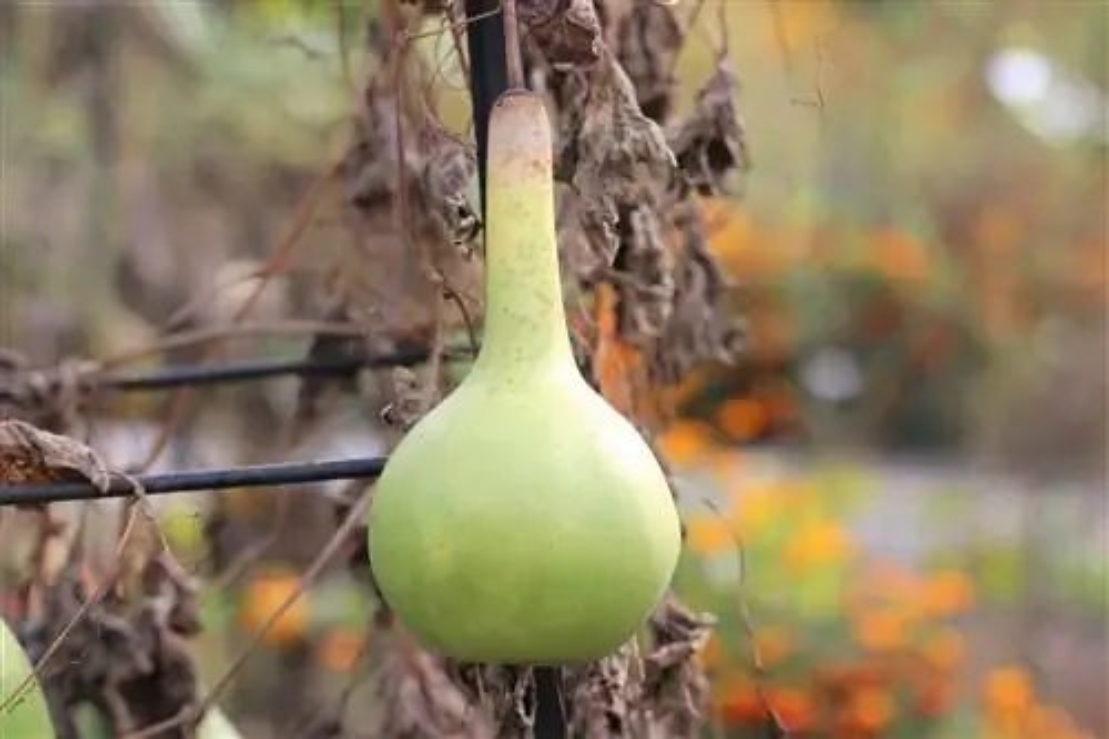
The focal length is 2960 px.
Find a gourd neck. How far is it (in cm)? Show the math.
Location: (522, 245)
Edge pixels: (517, 94), (526, 373)
Span in pixels = √((526 − 517)² + (373 − 94)²) = 279 px
True span ≈ 13.3 cm
Distance from the camera = focal length × true span ÷ span in pixels = 2960 × 13.3 ÷ 279 = 141.1 cm
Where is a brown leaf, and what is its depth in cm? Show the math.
Location: (613, 156)
Edge pixels: (606, 49), (611, 262)
Span in pixels = √((611 − 606)² + (262 − 49)²) = 213 px
True span ≈ 11.7 cm
Distance from the camera = focal length × true span ÷ span in pixels = 2960 × 11.7 ÷ 213 = 162.6 cm
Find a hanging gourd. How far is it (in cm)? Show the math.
Location: (524, 464)
Edge pixels: (520, 92), (524, 660)
Span in pixels = √((524 − 520)² + (660 − 92)²) = 568 px
True span ≈ 26.3 cm
Distance from the camera = focal length × true span ÷ span in pixels = 2960 × 26.3 ÷ 568 = 137.1 cm
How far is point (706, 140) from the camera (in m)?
1.81
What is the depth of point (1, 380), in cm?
211.5
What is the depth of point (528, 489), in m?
1.35
